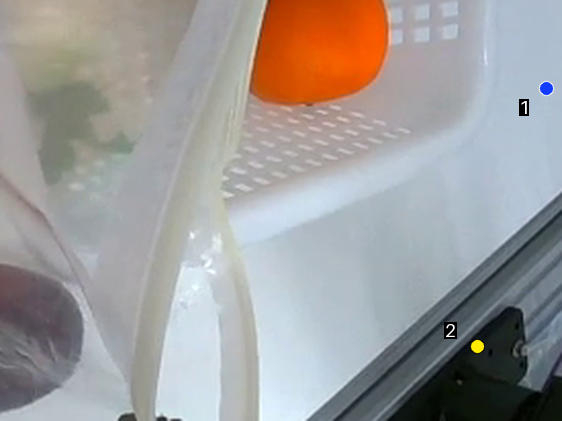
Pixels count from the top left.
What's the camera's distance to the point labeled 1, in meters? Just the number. 0.673
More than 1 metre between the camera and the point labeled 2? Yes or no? No
